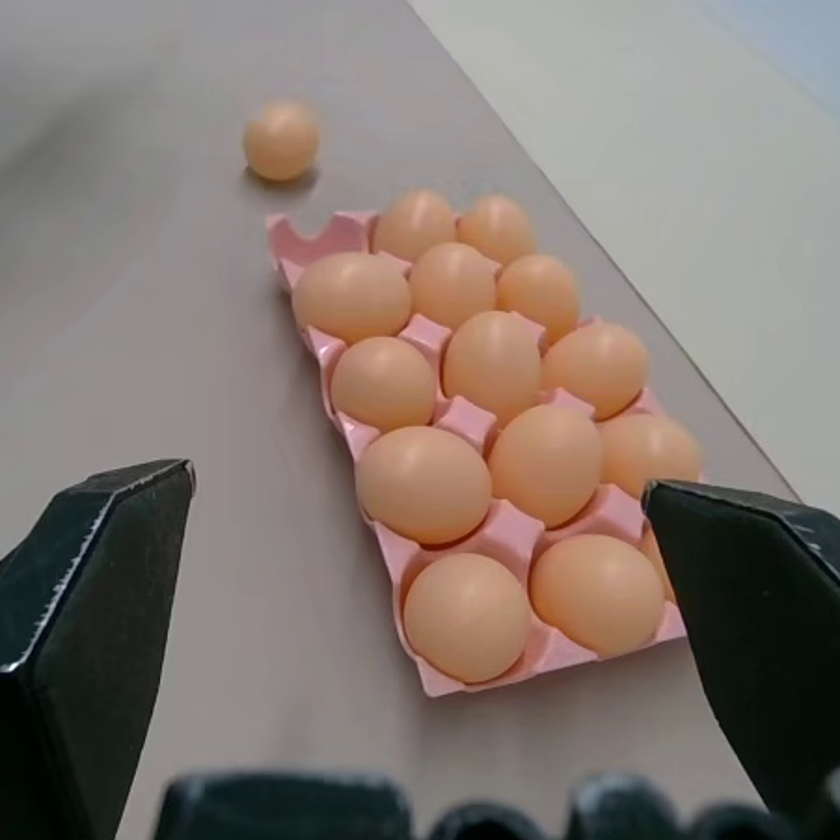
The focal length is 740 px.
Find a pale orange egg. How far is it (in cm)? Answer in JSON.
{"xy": [352, 297], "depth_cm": 29.0}
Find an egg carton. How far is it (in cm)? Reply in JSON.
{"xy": [509, 535], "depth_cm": 24.1}
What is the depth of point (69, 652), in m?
0.062
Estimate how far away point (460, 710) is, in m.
0.232
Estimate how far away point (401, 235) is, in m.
0.335
